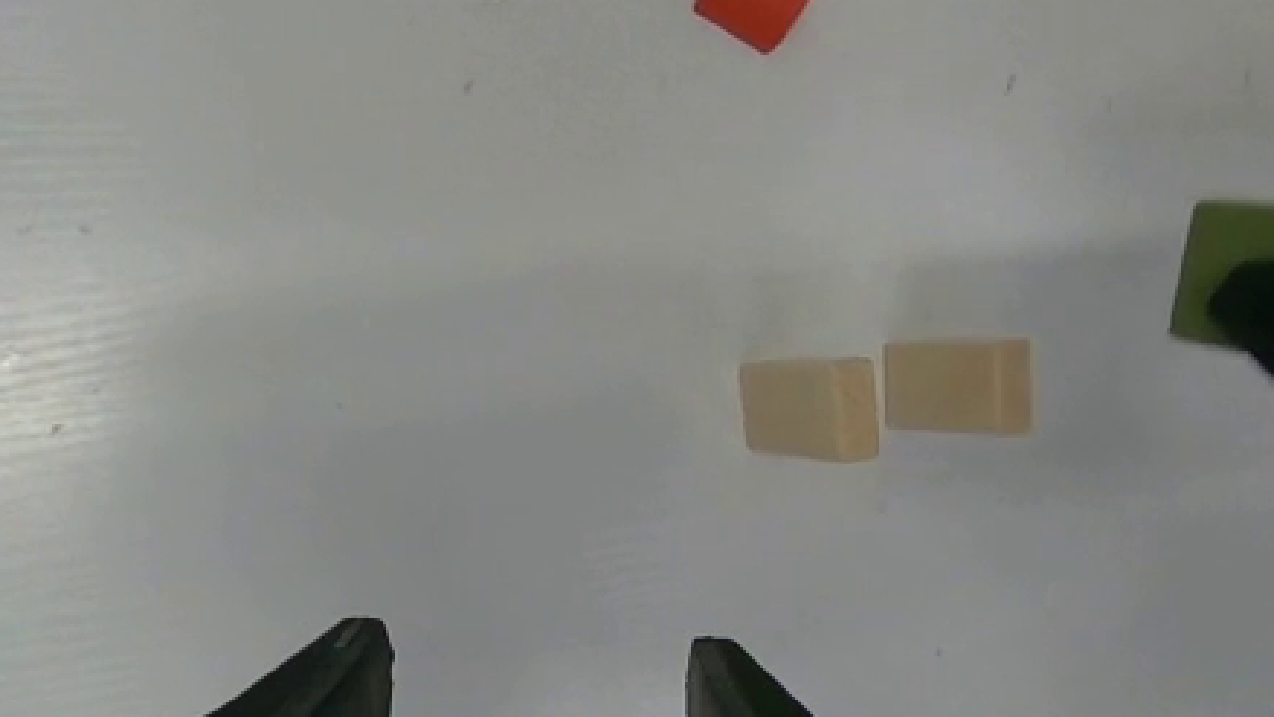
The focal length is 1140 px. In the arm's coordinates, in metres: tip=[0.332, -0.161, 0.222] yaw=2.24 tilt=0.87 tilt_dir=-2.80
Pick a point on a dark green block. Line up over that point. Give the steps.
Dark green block: pixel (1226, 239)
Spot straight below the gripper: (312, 528)
Gap right in the image ≈ 0.162 m
Gap up in the image ≈ 0.069 m
Image right, in the arm's axes = (cos(yaw), sin(yaw)) = (cos(2.24), sin(2.24)) = (-0.620, 0.784)
Image up, in the arm's axes = (-sin(yaw), cos(yaw)) = (-0.784, -0.620)
Move = gap right · image right + gap up · image up = 0.162 · (-0.620, 0.784) + 0.069 · (-0.784, -0.620) = (-0.155, 0.084) m
Goal = tip + move = (0.332, -0.161) + (-0.155, 0.084) = (0.177, -0.077) m
Distance to move = √((-0.155)² + 0.084²) = 0.176 m
Lined up already (within 0.02 m)? 0.176 ≥ 0.02, so no
